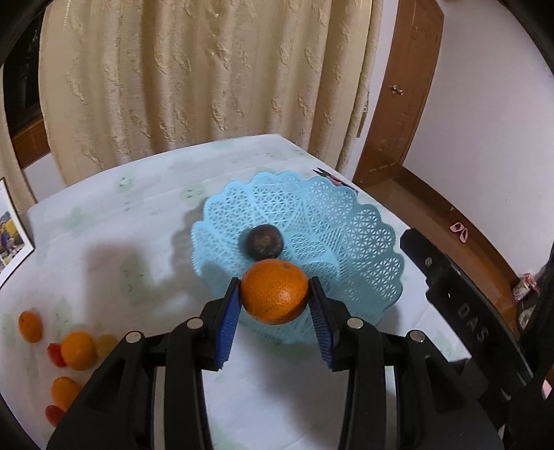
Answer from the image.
**Quick check: is the orange near (274, 286) narrow enough for fingers that open to 0.57 inches?**
No

**Tell me: is the orange near (274, 286) closer to or farther from the camera than the dark brown fruit near (264, 239)?**
Closer

**Which 3D move takes the orange near (274, 286) to the blue lattice basket near (339, 239), stated as camera left/right, up/down and forward/back distances? Report lengths in inches. No need to be exact.**
3 inches right / 1 inch up / 6 inches forward

